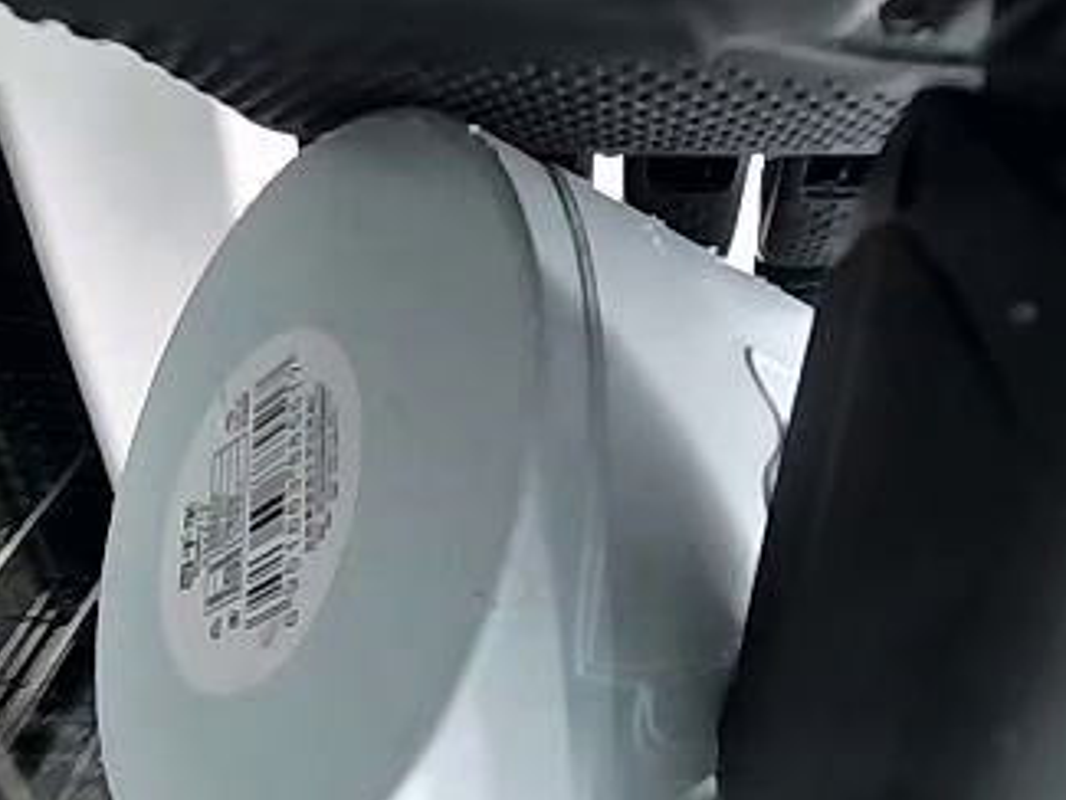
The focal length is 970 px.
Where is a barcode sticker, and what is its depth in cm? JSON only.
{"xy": [267, 486], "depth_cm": 8.4}
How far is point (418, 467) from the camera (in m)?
0.071
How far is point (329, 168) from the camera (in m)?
0.091
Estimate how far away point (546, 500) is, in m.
0.064
